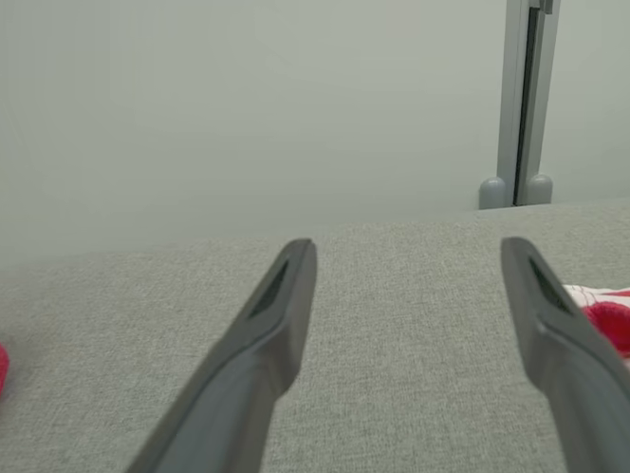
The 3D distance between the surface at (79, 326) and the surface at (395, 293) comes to 19cm.
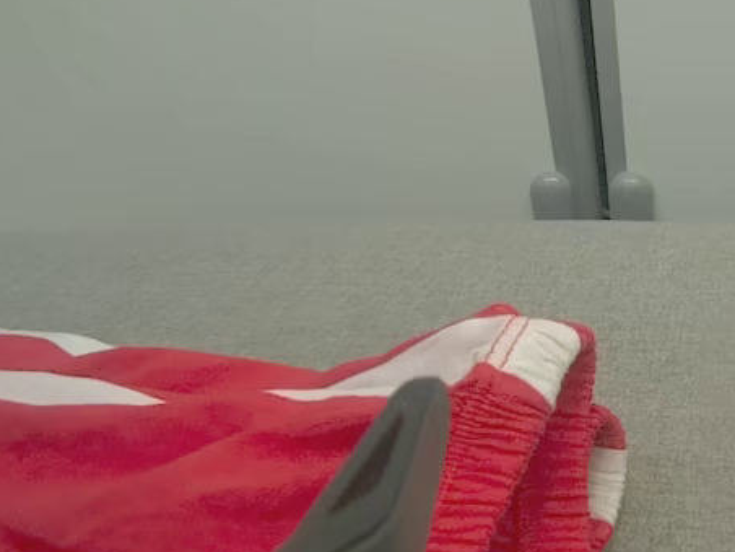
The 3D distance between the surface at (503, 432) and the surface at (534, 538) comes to 3cm.
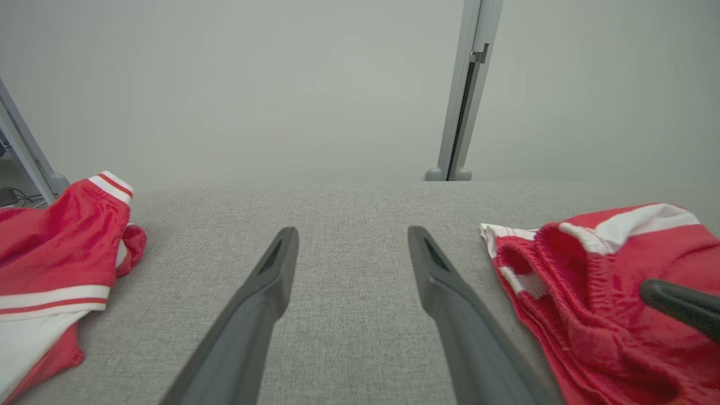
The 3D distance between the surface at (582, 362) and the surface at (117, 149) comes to 89cm.
